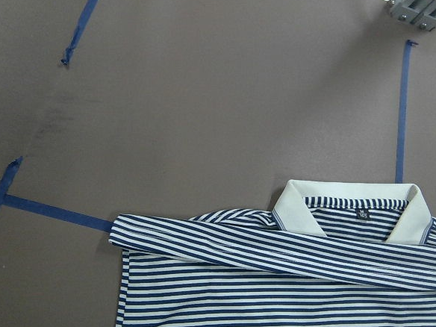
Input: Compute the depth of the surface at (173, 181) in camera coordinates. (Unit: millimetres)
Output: I'd say 354 mm.
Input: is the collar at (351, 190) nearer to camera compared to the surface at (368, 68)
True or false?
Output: True
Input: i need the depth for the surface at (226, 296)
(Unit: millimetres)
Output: Its depth is about 324 mm.
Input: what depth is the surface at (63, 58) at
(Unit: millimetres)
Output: That's 373 mm.
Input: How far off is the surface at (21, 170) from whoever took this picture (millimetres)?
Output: Somewhere near 329 mm.
